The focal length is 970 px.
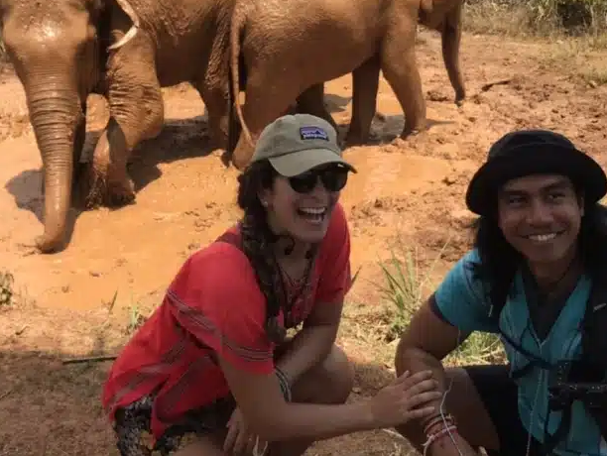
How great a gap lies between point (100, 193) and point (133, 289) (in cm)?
134

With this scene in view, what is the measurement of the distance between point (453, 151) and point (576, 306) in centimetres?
487

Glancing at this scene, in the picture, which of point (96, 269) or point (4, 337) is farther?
point (96, 269)

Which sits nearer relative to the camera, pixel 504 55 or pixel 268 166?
pixel 268 166

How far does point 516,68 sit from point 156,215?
407 cm

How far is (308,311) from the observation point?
283 centimetres

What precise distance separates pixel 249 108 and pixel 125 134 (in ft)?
3.10

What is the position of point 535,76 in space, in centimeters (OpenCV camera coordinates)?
(206, -134, 864)

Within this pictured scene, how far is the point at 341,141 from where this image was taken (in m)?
7.77

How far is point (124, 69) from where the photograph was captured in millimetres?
6426

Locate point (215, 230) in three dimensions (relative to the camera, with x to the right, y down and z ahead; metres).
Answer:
(-0.56, 0.02, 6.18)

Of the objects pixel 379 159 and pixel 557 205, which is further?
pixel 379 159

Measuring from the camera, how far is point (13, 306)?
16.1ft

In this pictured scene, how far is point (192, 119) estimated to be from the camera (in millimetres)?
8490

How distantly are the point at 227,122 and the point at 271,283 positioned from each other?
4968mm

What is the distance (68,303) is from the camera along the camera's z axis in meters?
5.25

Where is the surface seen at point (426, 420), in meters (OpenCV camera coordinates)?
(0.34, 0.52, 2.68)

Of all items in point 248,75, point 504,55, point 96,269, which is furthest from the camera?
point 504,55

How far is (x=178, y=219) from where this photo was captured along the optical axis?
21.1 ft

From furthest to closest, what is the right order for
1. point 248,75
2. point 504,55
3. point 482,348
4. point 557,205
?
point 504,55 > point 248,75 > point 482,348 > point 557,205

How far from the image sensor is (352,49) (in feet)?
22.5

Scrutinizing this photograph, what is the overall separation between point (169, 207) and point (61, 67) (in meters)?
1.26

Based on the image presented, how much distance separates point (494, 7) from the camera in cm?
1056
